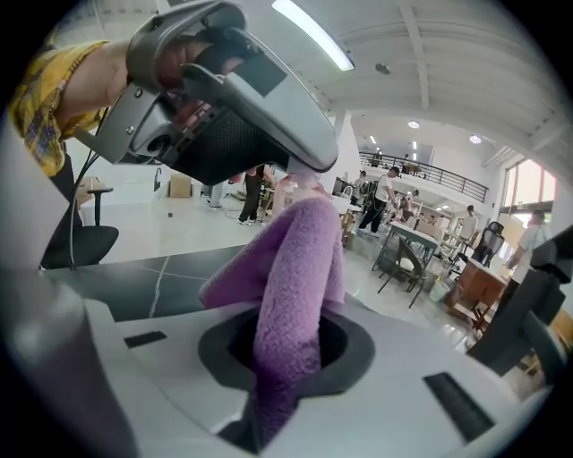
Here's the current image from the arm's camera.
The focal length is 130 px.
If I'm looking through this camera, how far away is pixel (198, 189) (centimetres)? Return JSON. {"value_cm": 369.1}
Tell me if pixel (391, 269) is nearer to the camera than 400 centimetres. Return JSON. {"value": true}
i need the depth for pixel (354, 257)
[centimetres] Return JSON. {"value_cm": 215.3}
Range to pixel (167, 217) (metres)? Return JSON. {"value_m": 2.014}
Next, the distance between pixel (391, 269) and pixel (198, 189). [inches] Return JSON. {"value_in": 204.7}
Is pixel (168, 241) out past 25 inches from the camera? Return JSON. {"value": true}
